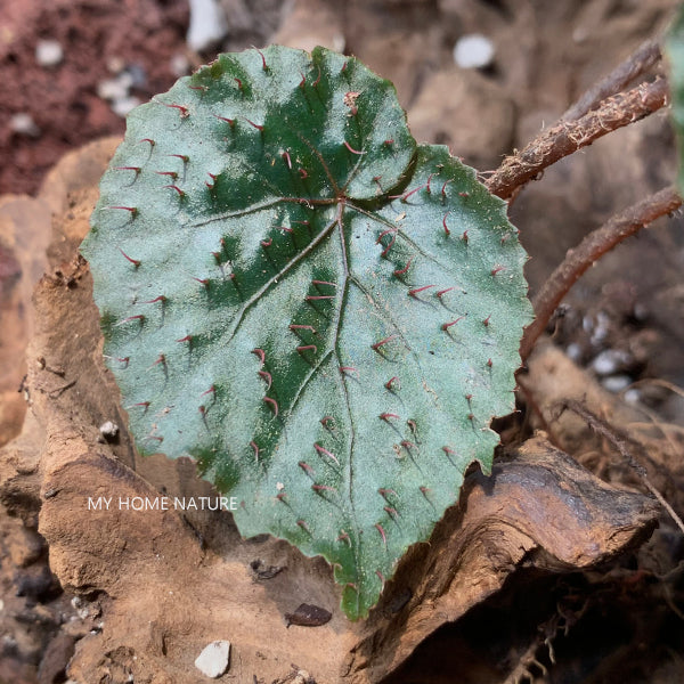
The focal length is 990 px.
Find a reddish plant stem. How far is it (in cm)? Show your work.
Location: (577, 135)
Edge pixels: (488, 187), (666, 84)
Span in the image = sqrt((666 - 488)^2 + (187 - 84)^2) = 206 px
Actual span: about 3.0 cm
Depth = focal length * actual span / span in the image = 990 * 3.0 / 206 = 14.4 cm
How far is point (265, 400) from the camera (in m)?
0.140
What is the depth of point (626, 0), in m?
0.210
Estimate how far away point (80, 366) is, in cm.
16.3
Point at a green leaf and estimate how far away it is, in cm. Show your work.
Location: (306, 302)
Edge pixels: (210, 65), (406, 548)
Span in the image = sqrt((406 - 210)^2 + (548 - 65)^2) = 521 px
Actual span: about 7.4 cm
Depth = focal length * actual span / span in the image = 990 * 7.4 / 521 = 14.1 cm
